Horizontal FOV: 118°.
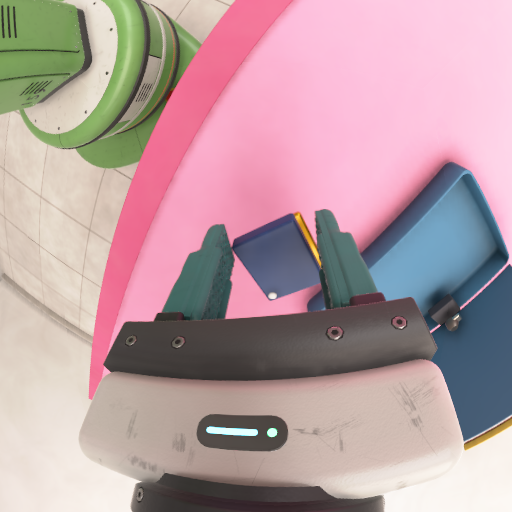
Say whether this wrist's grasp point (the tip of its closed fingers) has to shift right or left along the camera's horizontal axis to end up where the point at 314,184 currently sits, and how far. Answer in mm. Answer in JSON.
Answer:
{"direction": "right", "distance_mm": 39}

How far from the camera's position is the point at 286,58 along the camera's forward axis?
14.0 centimetres

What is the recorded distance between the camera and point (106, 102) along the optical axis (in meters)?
0.34

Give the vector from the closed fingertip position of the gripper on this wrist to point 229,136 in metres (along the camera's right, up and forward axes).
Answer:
(-0.031, 0.082, 0.026)

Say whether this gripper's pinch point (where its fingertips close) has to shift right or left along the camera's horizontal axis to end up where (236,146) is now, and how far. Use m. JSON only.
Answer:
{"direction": "left", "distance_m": 0.026}

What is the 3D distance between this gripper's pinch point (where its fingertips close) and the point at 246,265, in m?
0.03

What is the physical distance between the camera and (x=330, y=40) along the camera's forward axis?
12.8 centimetres

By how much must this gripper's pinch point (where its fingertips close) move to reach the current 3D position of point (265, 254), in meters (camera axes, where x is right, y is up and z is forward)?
(-0.004, -0.011, 0.003)

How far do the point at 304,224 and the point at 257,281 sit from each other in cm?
5.0

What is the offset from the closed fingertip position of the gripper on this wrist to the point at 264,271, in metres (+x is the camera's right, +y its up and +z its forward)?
(-0.005, -0.022, 0.011)

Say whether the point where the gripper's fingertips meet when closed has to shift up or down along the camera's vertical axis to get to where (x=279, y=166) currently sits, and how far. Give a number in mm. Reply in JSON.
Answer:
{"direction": "up", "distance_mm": 60}

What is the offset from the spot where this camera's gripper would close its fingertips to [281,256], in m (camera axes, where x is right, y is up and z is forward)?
(0.006, -0.013, 0.003)

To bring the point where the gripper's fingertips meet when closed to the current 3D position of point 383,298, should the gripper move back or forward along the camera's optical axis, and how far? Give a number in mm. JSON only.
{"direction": "back", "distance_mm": 79}

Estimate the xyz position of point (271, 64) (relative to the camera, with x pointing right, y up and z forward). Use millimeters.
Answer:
(11, 141, 144)

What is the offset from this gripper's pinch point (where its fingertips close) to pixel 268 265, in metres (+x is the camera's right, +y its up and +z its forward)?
(-0.002, -0.018, 0.008)

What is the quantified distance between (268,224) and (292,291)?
52 mm

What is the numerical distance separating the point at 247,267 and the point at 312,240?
46 mm

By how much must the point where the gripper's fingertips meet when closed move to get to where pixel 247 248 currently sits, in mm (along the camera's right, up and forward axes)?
(-15, -8, 2)

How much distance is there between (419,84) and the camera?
0.14 metres

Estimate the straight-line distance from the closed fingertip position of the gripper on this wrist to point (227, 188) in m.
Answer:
0.08
